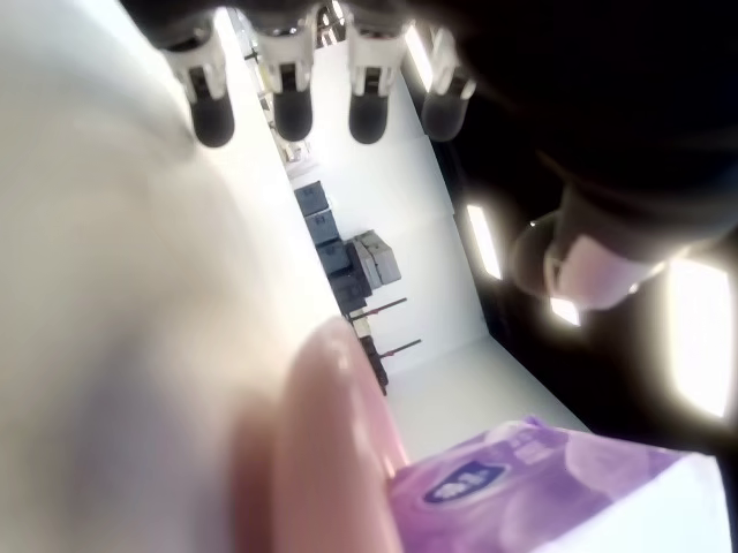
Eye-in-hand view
Q1. What distance separates the spot at pixel [452, 455] from the camera?
1: 5.6 in
2: 3.2 in
A1. 1: 5.6 in

